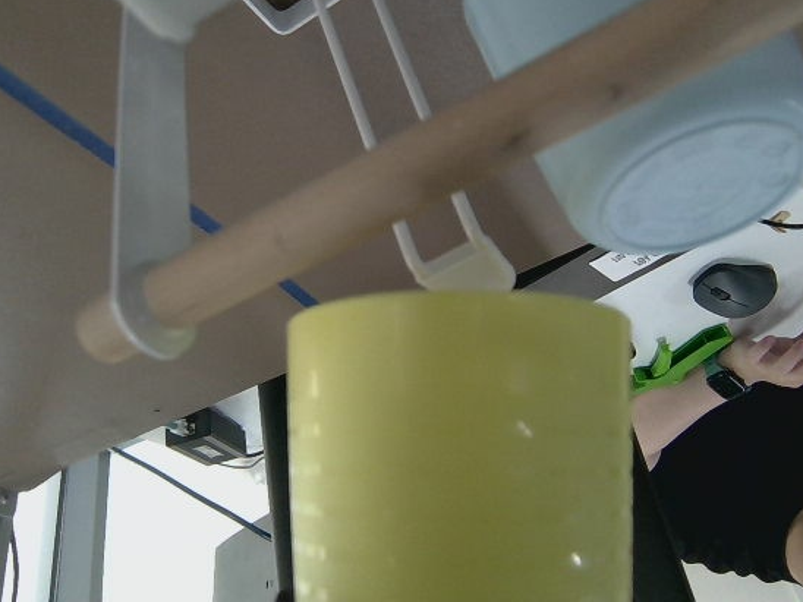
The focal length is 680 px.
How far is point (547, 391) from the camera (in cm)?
9.2
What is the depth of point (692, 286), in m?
0.76
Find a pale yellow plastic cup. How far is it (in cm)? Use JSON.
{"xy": [462, 441], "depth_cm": 8.8}
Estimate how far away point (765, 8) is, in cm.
9.0
